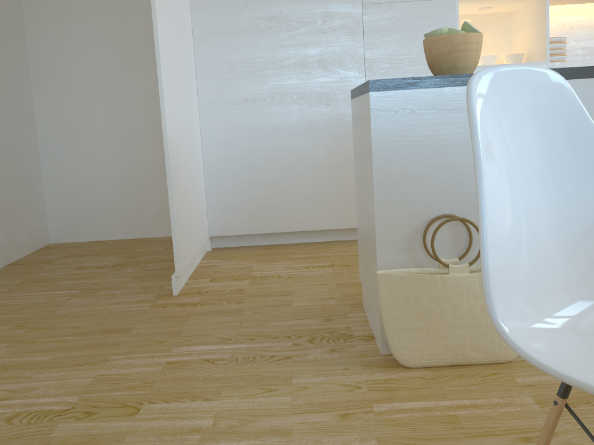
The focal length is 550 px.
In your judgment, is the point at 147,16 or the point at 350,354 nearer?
the point at 350,354

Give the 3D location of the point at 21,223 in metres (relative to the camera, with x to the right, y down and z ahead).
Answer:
(-1.96, 0.01, 3.91)

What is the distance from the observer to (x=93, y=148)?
4.22 m

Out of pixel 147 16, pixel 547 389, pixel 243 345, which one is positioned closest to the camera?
pixel 547 389

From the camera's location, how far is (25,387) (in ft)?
6.15

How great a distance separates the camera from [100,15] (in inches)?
159

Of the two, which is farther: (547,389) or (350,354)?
(350,354)

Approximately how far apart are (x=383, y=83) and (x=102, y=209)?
3.11 m

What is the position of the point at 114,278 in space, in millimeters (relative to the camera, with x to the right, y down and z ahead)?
(-1048, 323, 3185)

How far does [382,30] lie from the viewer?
349cm

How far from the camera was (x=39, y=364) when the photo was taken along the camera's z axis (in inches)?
81.1

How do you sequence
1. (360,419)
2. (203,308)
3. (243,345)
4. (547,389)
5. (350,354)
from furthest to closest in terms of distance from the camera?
(203,308), (243,345), (350,354), (547,389), (360,419)

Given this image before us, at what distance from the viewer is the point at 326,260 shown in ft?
10.8

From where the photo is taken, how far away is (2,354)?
217cm

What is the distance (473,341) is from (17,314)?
2.08 m

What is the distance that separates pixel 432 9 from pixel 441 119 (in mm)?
1976

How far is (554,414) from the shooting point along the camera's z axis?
0.85m

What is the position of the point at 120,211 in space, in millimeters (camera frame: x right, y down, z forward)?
(-1383, -86, 4306)

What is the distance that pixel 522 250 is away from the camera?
90cm

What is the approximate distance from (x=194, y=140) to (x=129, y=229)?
1306 millimetres

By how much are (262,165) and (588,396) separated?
8.05 feet

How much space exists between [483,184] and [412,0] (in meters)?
2.98

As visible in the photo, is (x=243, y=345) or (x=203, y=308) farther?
(x=203, y=308)
